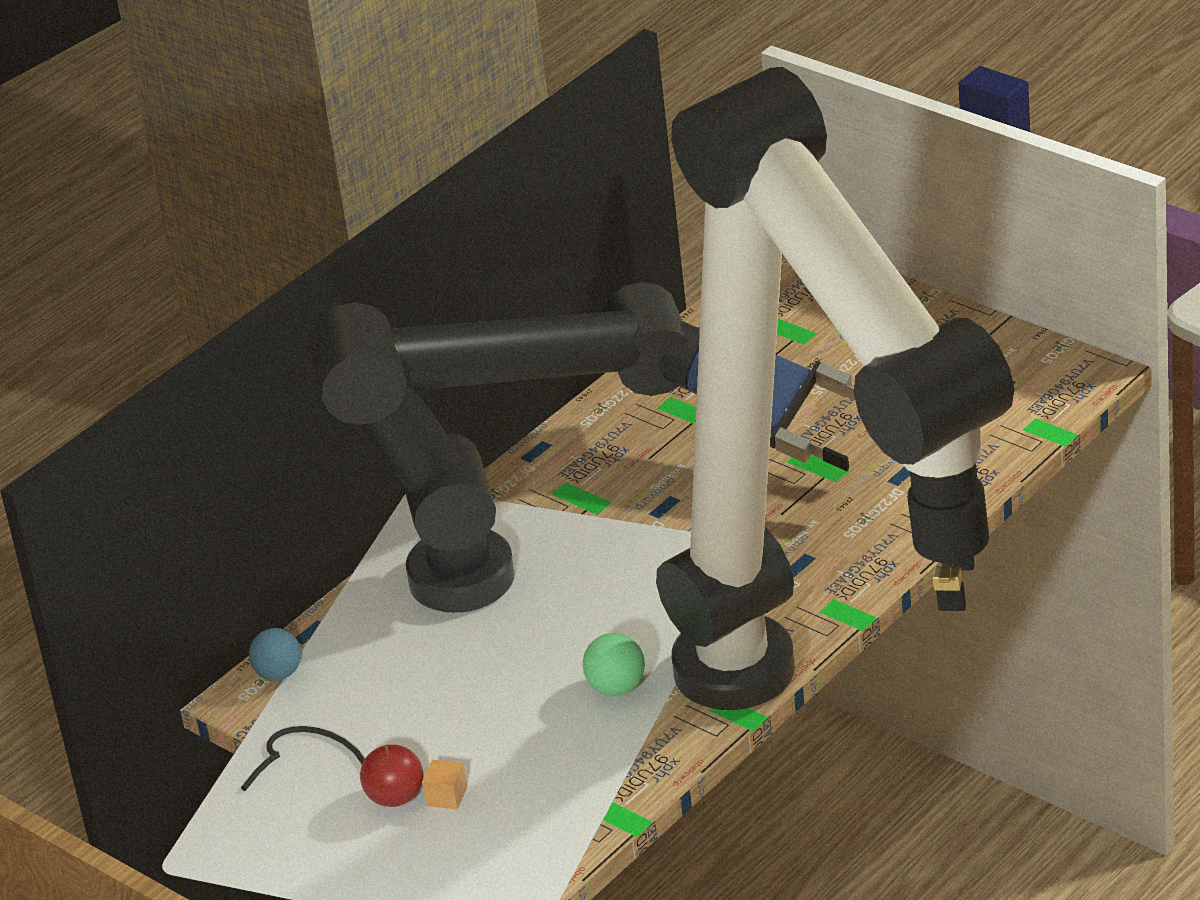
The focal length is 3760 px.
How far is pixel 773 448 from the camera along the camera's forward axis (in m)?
4.336

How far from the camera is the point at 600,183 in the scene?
469.1 centimetres

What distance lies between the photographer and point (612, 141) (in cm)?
468.1

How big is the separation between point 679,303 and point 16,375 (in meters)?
1.480

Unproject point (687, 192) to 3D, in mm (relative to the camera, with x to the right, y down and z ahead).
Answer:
(144, -425, 6196)

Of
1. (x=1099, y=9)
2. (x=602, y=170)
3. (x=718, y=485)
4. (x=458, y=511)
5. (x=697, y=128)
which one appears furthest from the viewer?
(x=1099, y=9)

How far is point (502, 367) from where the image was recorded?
4.099 m

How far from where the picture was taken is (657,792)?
3.891 m

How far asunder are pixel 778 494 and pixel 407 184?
4.451 ft

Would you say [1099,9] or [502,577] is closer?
[502,577]

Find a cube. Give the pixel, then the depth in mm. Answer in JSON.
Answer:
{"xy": [444, 784], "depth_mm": 3883}

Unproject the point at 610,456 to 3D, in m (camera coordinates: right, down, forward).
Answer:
(0.012, 0.008, 4.356)

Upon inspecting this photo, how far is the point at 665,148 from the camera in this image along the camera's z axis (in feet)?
15.665

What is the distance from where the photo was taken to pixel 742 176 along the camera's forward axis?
3.453 metres

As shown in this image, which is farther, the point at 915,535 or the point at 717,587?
the point at 717,587

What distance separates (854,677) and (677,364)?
97.2 cm

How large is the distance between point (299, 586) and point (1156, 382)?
1.042m

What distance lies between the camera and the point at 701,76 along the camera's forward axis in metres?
6.480
